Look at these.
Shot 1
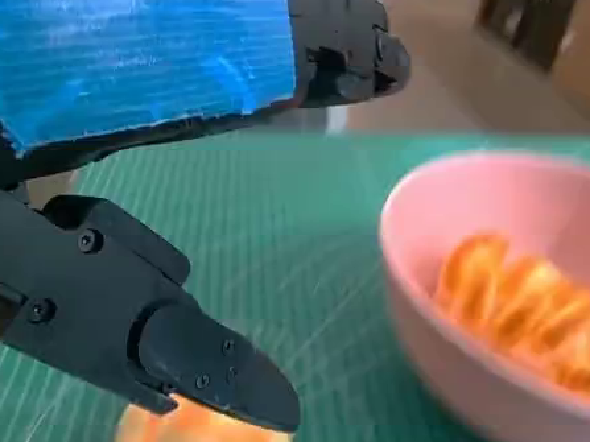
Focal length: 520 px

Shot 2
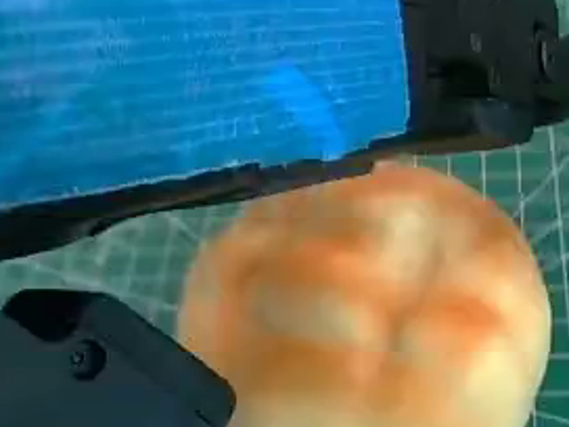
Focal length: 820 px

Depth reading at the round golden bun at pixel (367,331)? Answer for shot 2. The depth is 14 cm.
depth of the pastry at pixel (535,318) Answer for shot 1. About 25 cm.
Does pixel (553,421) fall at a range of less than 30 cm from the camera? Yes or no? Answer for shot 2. yes
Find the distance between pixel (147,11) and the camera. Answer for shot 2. Roughly 7 cm.
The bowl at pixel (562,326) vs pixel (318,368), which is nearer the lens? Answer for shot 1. It's the bowl at pixel (562,326).
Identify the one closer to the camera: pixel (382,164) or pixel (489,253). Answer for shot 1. That would be pixel (489,253).
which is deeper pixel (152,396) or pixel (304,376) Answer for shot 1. Pixel (304,376) is farther.
